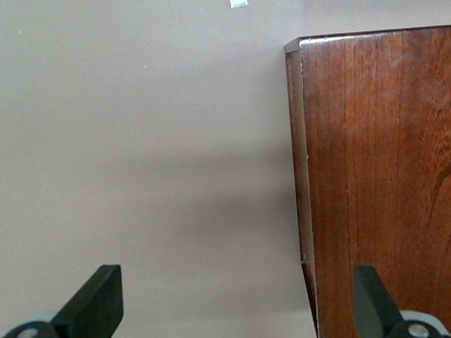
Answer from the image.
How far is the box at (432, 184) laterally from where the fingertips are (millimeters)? Right: 177 mm.
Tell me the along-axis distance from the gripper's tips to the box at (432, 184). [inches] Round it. Approx. 9 in.
